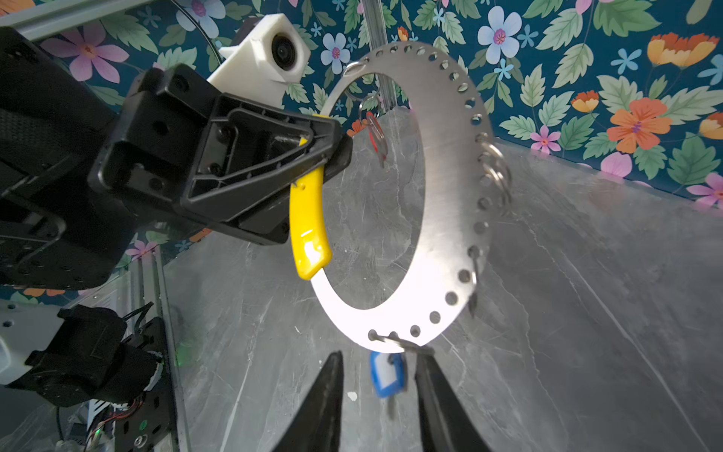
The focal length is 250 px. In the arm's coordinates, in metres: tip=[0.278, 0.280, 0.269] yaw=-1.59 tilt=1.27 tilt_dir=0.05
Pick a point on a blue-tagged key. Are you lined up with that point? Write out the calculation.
Blue-tagged key: at (387, 375)
Where the gripper would land if it went straight down: (376, 362)
Gap right in the image ≈ 0.006 m
Gap up in the image ≈ -0.008 m
Image right, in the arm's axes = (cos(yaw), sin(yaw)) = (cos(-1.59), sin(-1.59)) = (-0.019, -1.000)
Image up, in the arm's axes = (-sin(yaw), cos(yaw)) = (1.000, -0.019)
Move = gap right * image right + gap up * image up = 0.006 * (-0.019, -1.000) + (-0.008) * (1.000, -0.019) = (-0.008, -0.006) m
New position = tip + move = (0.278, 0.280) + (-0.008, -0.006) = (0.270, 0.274) m
Length of the move = sqrt((-0.008)^2 + (-0.006)^2) = 0.010 m
Lined up (within 0.02 m)? 0.010 < 0.02, so yes
